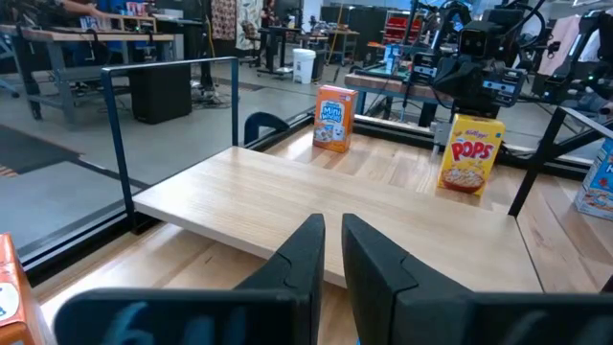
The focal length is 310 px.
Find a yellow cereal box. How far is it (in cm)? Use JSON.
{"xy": [477, 132], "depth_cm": 48.5}
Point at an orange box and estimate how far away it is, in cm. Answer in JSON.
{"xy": [335, 109], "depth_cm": 61.5}
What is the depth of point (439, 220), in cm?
35.0
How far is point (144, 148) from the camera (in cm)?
269.5
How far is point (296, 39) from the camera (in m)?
4.40
